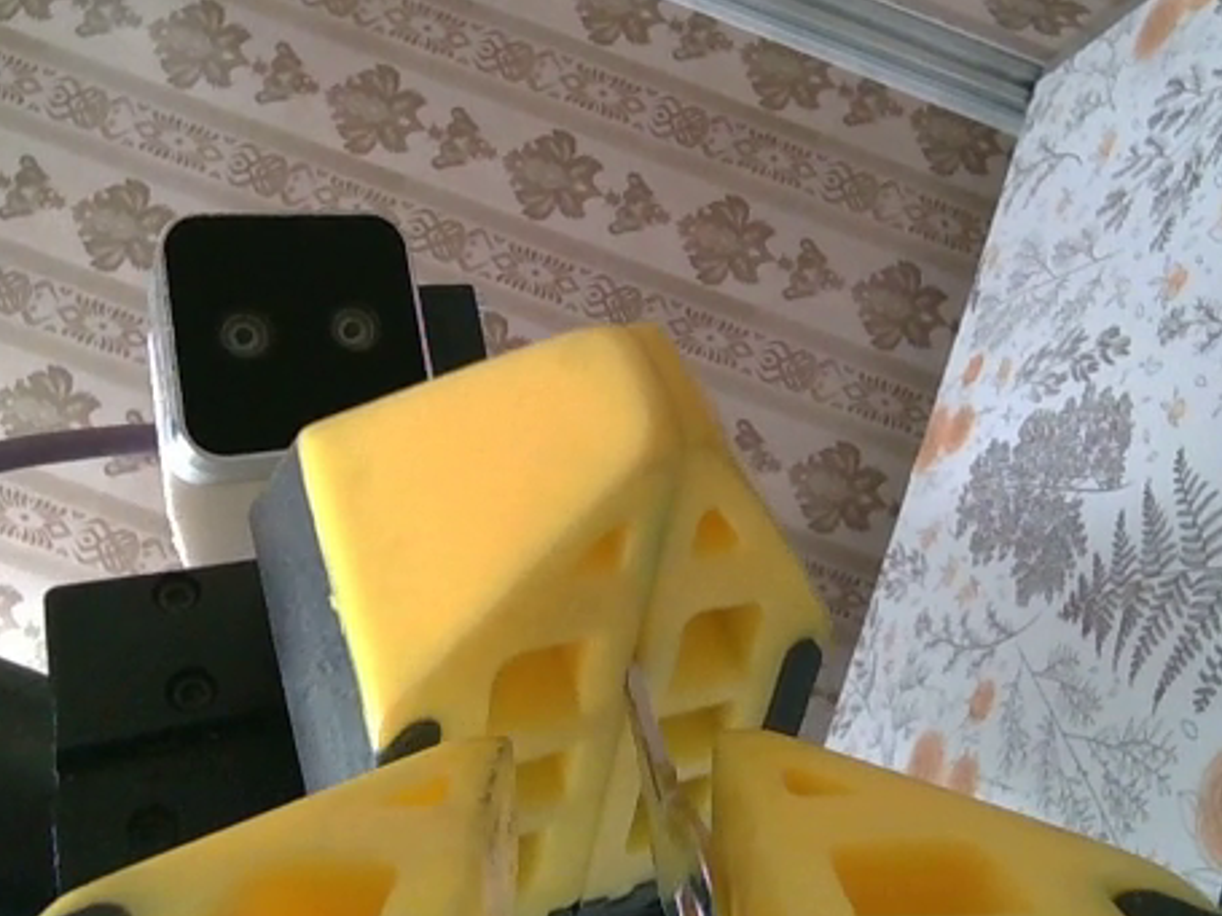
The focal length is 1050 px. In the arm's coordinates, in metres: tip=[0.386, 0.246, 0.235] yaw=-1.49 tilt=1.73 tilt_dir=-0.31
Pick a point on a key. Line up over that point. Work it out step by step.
Key: pixel (667, 826)
Where the gripper would land: (614, 780)
Error right in the image ≈ -0.007 m (measured in the arm's xy plane; from this camera angle, the point appears right of the landing spot)
Error up in the image ≈ 0.013 m (measured in the arm's xy plane; from this camera angle, the point appears below the landing spot)
Image right, in the arm's axes = (cos(yaw), sin(yaw)) = (cos(-1.49), sin(-1.49)) = (0.081, -0.997)
Image up, in the arm's axes = (-sin(yaw), cos(yaw)) = (0.997, 0.081)
Move = error right × image right + error up × image up = -0.007 × (0.081, -0.997) + 0.013 × (0.997, 0.081) = (0.012, 0.008) m
New position = tip + move = (0.386, 0.246) + (0.012, 0.008) = (0.398, 0.254) m
Distance to move = √(0.012² + 0.008²) = 0.014 m
Lined up to begin with (within 0.02 m)? 0.014 < 0.02, so yes
